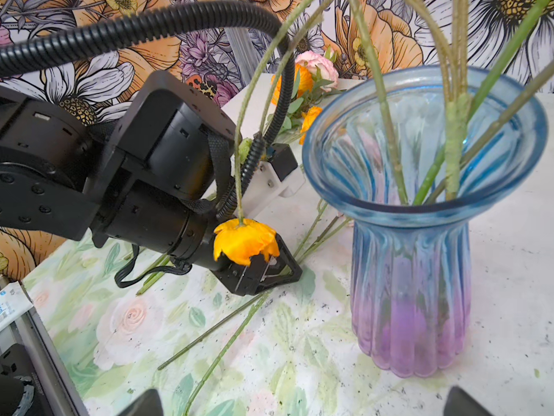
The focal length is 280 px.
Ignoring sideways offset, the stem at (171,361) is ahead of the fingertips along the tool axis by 188 mm.
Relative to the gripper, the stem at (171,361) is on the left.
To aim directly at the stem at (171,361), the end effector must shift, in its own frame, down.
